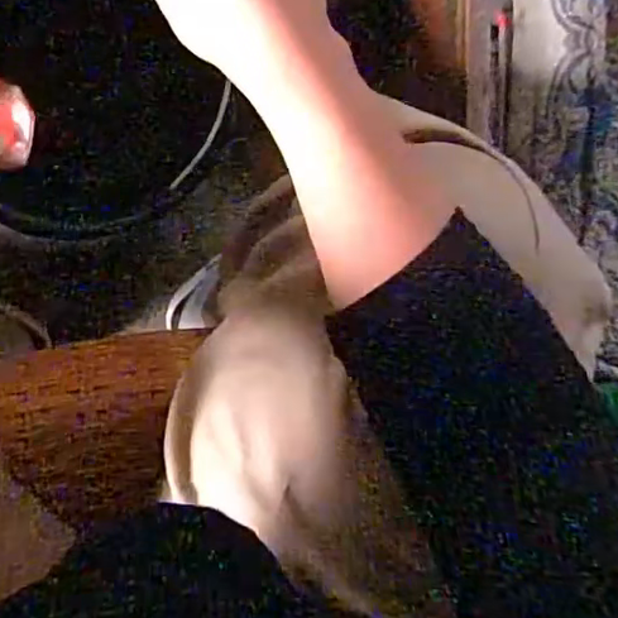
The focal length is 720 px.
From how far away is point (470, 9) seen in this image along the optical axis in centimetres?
53.3

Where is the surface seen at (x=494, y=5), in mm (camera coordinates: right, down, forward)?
(143, -234, 536)

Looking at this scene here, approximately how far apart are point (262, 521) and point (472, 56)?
0.366 meters

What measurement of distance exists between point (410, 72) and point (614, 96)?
164mm

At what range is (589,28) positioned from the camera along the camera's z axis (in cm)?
50.0

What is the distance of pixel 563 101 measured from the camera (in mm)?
516

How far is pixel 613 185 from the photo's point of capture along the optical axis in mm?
521

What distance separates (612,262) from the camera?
1.742 feet

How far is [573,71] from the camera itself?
50.8 cm

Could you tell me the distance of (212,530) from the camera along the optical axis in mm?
424

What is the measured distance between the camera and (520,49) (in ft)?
1.748

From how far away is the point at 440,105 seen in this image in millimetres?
567

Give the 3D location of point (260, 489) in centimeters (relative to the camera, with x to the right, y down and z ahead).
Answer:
(-2.8, 9.5, 41.5)

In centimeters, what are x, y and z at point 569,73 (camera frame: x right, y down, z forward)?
(18.4, -16.9, 51.0)
